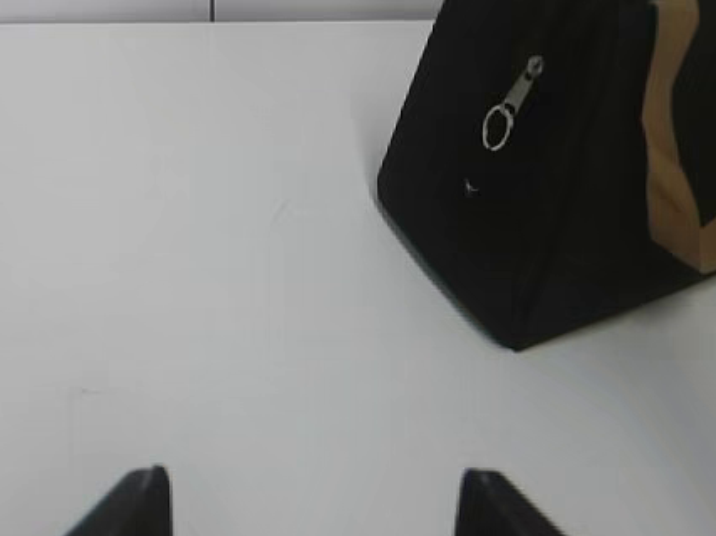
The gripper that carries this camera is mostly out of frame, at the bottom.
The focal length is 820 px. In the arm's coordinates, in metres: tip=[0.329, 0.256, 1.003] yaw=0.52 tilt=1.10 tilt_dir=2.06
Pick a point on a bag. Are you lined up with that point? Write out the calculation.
Bag: at (565, 183)
Going straight down, the gripper lands: below the image
Offset right in the image ≈ 0.123 m
Offset up in the image ≈ 0.239 m
Image right, in the arm's axes = (cos(yaw), sin(yaw)) = (cos(0.52), sin(0.52)) = (0.868, 0.497)
Image up, in the arm's axes = (-sin(yaw), cos(yaw)) = (-0.497, 0.868)
Move = offset right × image right + offset up × image up = 0.123 × (0.868, 0.497) + 0.239 × (-0.497, 0.868) = (-0.012, 0.269) m
New position = tip + move = (0.329, 0.256) + (-0.012, 0.269) = (0.317, 0.525) m
Distance to move = √((-0.012)² + 0.269²) = 0.269 m
Lined up (within 0.02 m)? 0.269 ≥ 0.02, so no
